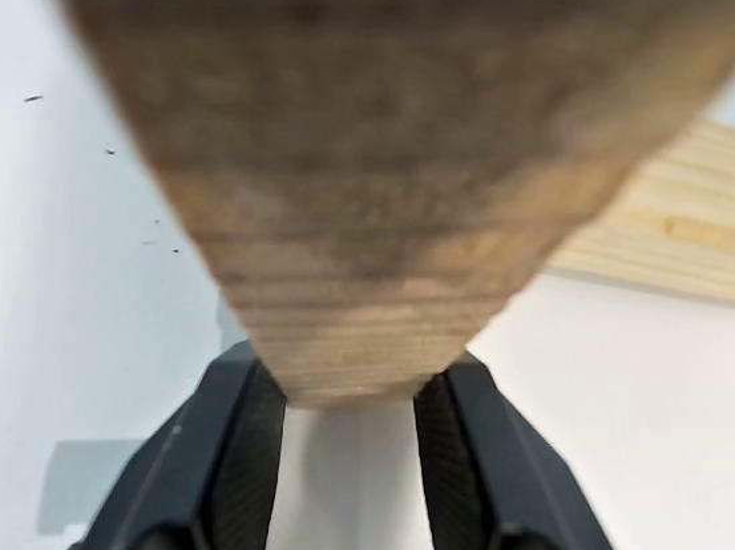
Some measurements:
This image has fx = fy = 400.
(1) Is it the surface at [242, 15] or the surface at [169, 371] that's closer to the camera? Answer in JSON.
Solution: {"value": "surface at [242, 15]"}
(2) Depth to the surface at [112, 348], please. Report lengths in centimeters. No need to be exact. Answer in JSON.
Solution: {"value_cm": 9}
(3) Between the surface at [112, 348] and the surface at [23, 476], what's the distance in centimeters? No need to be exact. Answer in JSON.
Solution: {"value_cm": 3}
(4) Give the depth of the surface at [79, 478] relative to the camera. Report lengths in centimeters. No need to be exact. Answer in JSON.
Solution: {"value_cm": 8}
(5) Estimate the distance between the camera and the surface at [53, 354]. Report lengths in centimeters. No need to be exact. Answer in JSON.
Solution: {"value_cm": 9}
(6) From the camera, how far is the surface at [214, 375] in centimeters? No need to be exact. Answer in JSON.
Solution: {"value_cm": 7}
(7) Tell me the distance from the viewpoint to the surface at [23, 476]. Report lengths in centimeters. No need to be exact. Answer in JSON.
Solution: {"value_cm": 8}
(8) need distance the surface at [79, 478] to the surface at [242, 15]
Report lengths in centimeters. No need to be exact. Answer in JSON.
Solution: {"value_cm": 10}
